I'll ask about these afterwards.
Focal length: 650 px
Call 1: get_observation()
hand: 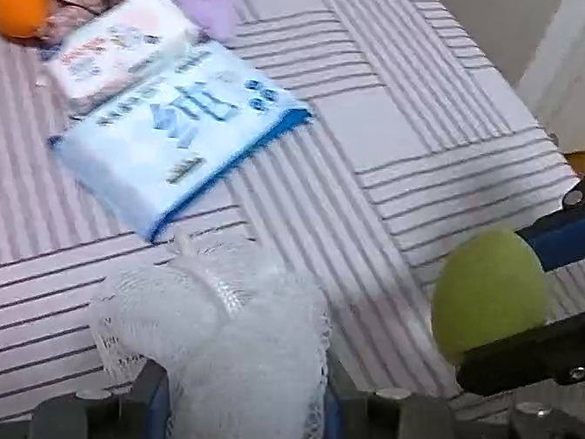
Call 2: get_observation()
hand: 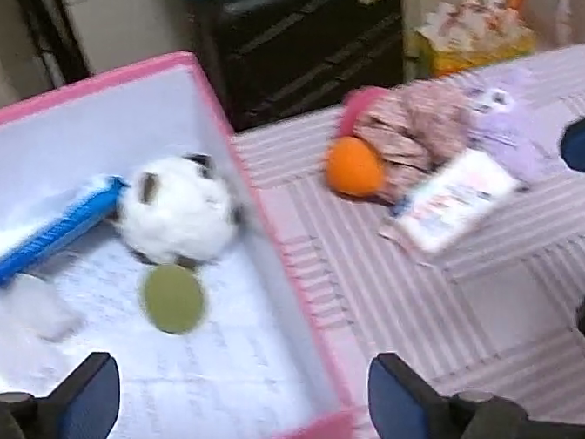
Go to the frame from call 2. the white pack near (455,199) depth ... 16 in
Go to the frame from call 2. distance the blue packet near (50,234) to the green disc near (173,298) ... 4 in
